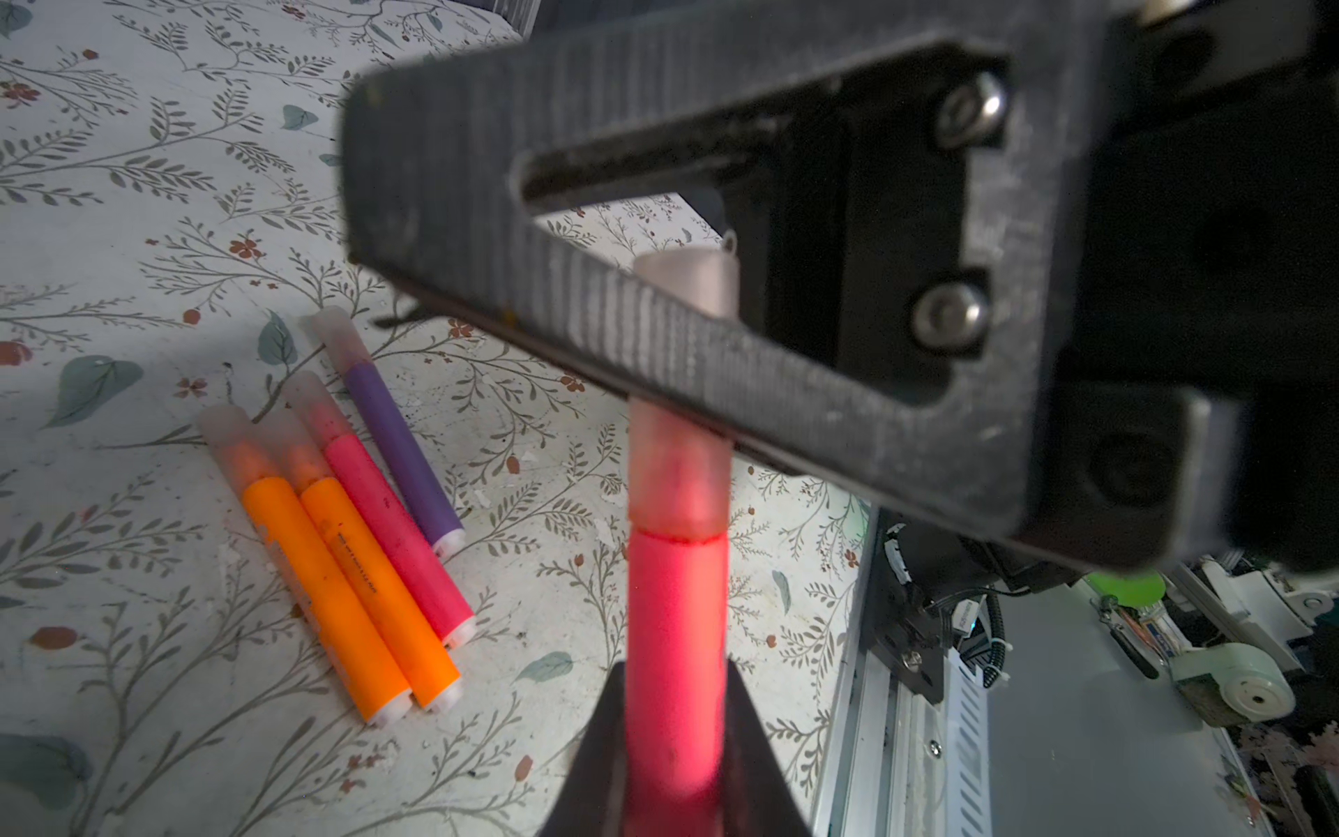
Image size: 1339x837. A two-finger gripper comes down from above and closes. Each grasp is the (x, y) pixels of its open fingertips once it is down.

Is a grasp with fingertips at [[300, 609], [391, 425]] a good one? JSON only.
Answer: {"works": false, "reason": "too_narrow"}

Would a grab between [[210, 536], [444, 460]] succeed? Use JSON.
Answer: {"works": true}

